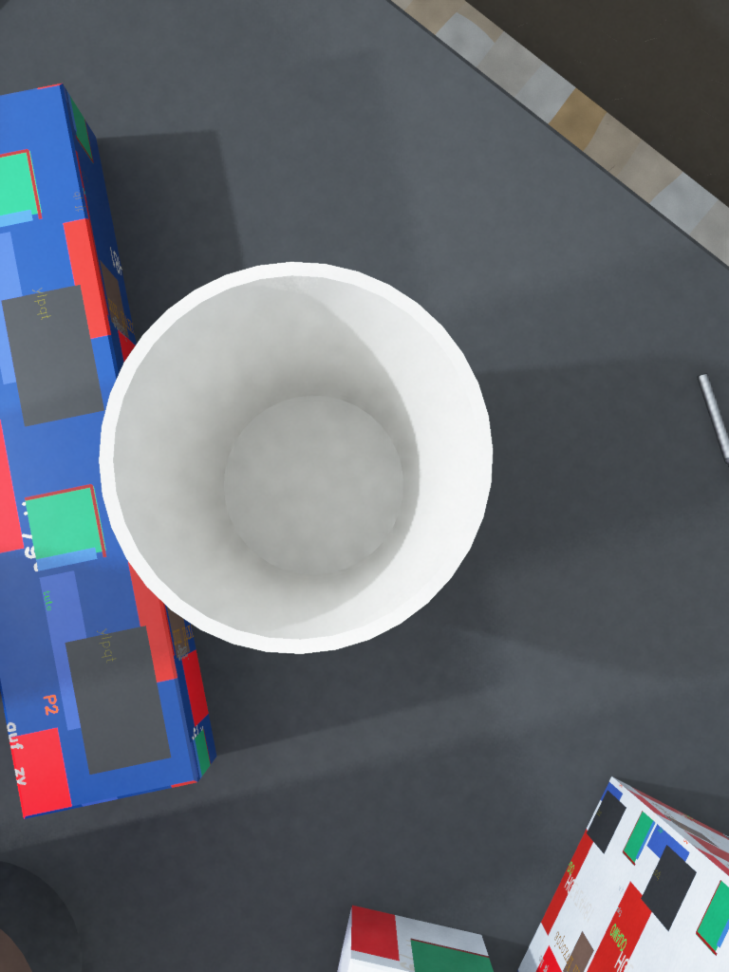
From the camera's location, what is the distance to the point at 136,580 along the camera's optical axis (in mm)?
283

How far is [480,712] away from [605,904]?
0.218ft

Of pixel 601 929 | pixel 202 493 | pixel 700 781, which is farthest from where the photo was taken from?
pixel 700 781

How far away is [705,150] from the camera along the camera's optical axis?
895mm

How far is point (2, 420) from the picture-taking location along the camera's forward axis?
0.286 metres

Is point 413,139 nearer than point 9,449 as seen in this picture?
No

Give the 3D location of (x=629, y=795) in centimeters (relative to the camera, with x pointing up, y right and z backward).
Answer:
(-8.6, 7.3, -29.4)

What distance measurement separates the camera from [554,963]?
28.6cm

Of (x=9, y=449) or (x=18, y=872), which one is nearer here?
(x=9, y=449)

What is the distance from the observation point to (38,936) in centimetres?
28.8

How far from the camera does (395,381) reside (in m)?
0.278

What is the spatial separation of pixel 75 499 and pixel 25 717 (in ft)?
0.192

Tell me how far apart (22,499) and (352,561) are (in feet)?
0.315

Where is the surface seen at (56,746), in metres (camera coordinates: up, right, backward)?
(-0.069, -0.081, -0.279)

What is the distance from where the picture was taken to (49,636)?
28.1 cm

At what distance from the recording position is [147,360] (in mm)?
235

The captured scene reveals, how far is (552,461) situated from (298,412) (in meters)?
0.079
